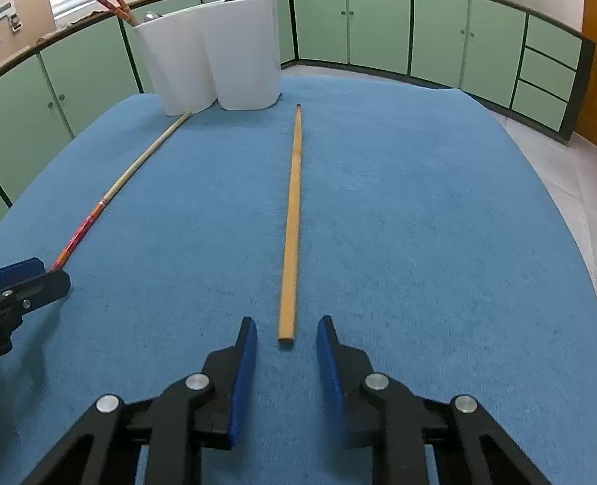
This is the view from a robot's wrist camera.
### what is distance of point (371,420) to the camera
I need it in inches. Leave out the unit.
2.6

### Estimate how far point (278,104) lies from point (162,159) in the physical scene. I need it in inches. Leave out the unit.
5.3

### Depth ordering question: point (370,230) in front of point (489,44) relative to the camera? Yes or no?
yes

